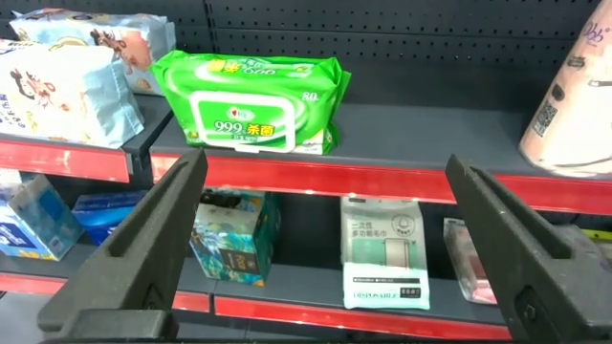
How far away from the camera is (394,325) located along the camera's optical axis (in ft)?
2.074

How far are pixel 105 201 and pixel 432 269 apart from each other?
723mm

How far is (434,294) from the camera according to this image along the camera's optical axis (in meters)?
0.667

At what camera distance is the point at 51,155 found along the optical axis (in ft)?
1.302

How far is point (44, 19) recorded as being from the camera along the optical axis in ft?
1.439

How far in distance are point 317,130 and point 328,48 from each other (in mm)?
285

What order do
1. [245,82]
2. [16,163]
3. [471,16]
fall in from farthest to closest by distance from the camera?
[471,16], [16,163], [245,82]

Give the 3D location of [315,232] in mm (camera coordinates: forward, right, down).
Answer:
(766, 19, 135)

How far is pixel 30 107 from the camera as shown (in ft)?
1.205

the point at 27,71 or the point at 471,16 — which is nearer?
the point at 27,71

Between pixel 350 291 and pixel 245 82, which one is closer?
pixel 245 82

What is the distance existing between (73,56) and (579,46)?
53.2 cm

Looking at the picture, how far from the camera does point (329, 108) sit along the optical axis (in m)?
0.336

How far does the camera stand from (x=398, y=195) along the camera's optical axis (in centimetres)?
38.1

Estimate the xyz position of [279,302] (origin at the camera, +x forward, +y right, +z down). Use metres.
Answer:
(0.635, -0.055, 0.251)

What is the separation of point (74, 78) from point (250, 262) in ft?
1.307

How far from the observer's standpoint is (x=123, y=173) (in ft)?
1.299

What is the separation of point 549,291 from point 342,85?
0.294 meters

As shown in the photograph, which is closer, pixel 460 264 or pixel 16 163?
pixel 16 163

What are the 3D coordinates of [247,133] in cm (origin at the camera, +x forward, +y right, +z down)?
(35.4, -6.7, -4.8)

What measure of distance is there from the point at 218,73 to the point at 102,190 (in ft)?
1.986

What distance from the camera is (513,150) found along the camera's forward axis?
0.403m

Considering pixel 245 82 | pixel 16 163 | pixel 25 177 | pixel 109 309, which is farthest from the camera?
pixel 25 177
